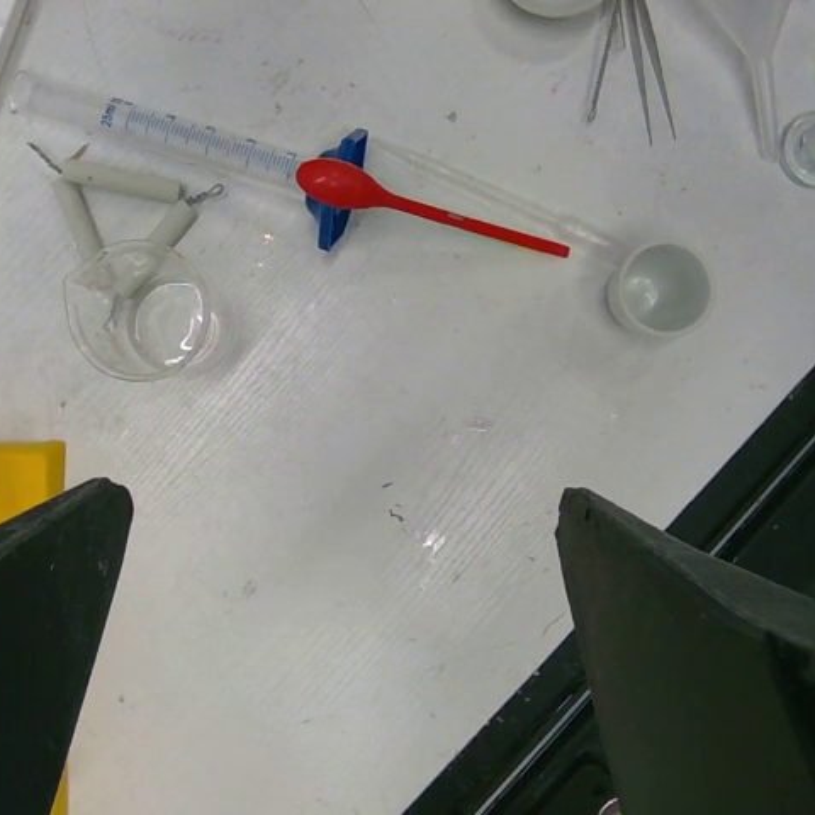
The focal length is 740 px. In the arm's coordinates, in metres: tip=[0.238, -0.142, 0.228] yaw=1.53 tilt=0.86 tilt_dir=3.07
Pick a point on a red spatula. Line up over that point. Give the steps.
Red spatula: pixel (335, 182)
Where the gripper would land: (340, 439)
Error right in the picture ≈ -0.003 m
Error up in the picture ≈ 0.111 m
Picture right, in the arm's axes = (cos(yaw), sin(yaw)) = (cos(1.53), sin(1.53)) = (0.041, 0.999)
Picture up, in the arm's axes = (-sin(yaw), cos(yaw)) = (-0.999, 0.041)
Move = error right × picture right + error up × picture up = -0.003 × (0.041, 0.999) + 0.111 × (-0.999, 0.041) = (-0.111, 0.002) m
Goal = tip + move = (0.238, -0.142) + (-0.111, 0.002) = (0.127, -0.140) m
Length of the move = √((-0.111)² + 0.002²) = 0.111 m
Lined up to begin with (within 0.02 m)? 0.111 ≥ 0.02, so no
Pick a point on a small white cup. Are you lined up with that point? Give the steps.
Small white cup: pixel (661, 284)
Where the gripper would land: (340, 439)
Error right in the picture ≈ 0.160 m
Error up in the picture ≈ 0.079 m
Picture right, in the arm's axes = (cos(yaw), sin(yaw)) = (cos(1.53), sin(1.53)) = (0.041, 0.999)
Picture up, in the arm's axes = (-sin(yaw), cos(yaw)) = (-0.999, 0.041)
Move = error right × picture right + error up × picture up = 0.160 × (0.041, 0.999) + 0.079 × (-0.999, 0.041) = (-0.072, 0.163) m
Goal = tip + move = (0.238, -0.142) + (-0.072, 0.163) = (0.166, 0.021) m
Length of the move = √((-0.072)² + 0.163²) = 0.178 m
Lined up (within 0.02 m)? 0.178 ≥ 0.02, so no
